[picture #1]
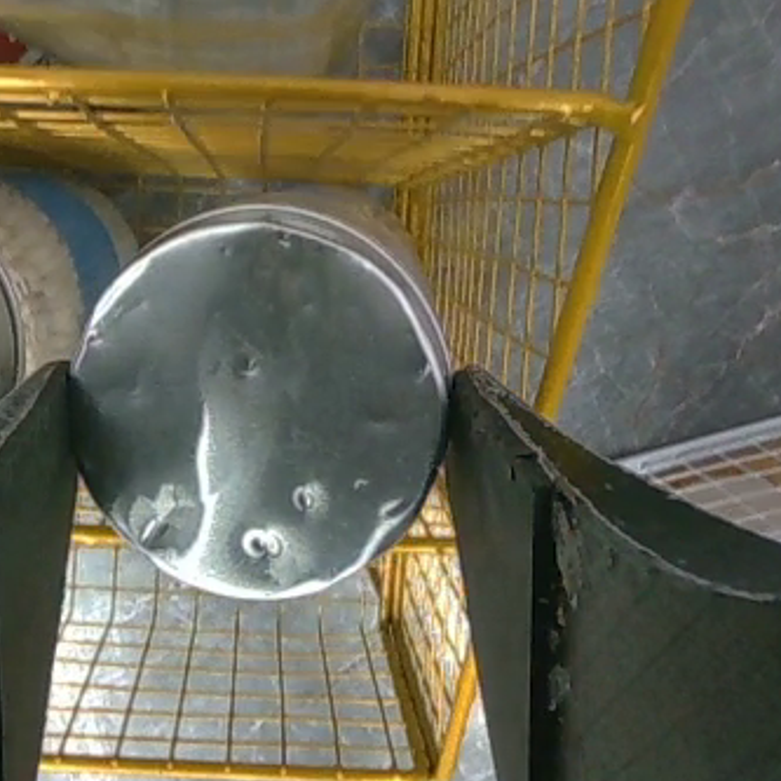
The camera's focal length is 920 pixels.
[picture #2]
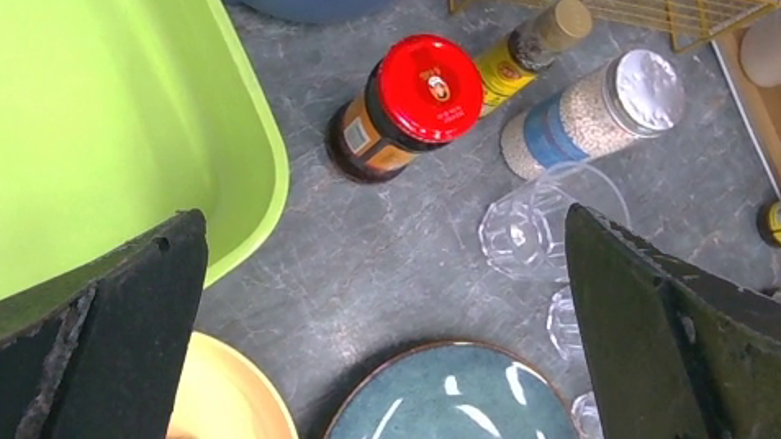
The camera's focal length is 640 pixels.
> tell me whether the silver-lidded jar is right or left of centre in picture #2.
right
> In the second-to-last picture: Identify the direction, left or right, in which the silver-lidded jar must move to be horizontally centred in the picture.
right
